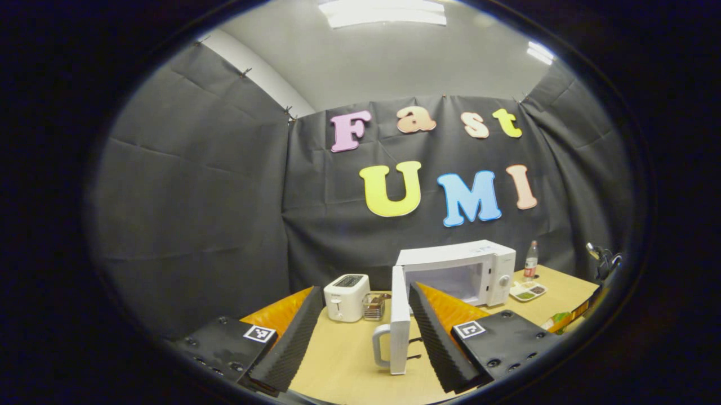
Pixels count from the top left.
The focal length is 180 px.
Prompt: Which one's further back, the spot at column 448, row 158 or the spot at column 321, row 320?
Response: The spot at column 448, row 158.

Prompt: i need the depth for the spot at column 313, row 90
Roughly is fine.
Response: 220 cm.

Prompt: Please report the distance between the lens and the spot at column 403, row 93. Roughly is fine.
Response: 219 cm.

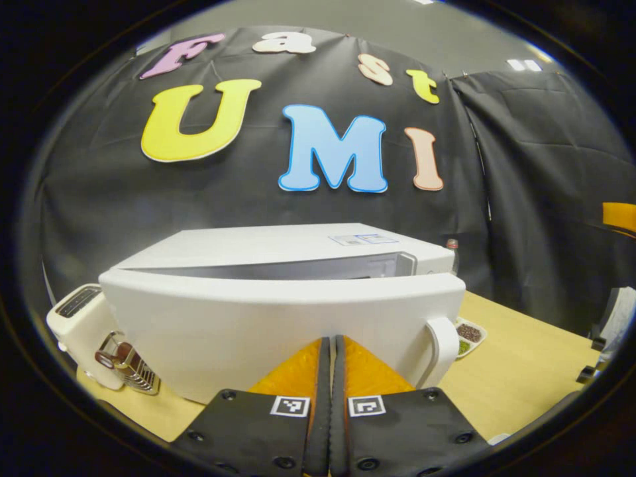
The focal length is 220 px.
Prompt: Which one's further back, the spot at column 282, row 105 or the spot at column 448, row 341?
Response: The spot at column 282, row 105.

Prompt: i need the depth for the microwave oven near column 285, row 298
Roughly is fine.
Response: 13 cm.

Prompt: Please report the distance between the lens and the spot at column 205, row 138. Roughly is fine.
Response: 45 cm.

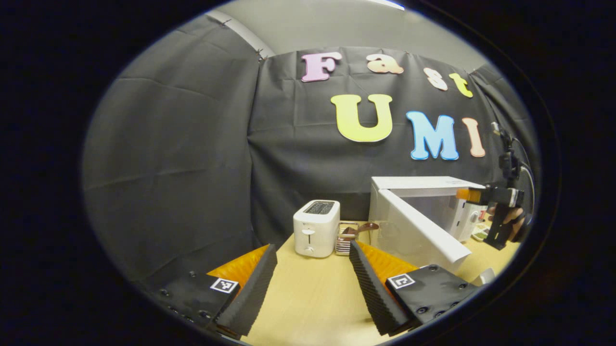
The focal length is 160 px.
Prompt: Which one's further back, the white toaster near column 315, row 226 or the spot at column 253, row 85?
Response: The spot at column 253, row 85.

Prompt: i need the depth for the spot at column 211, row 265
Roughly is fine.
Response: 49 cm.

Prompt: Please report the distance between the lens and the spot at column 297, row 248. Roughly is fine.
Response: 49 cm.

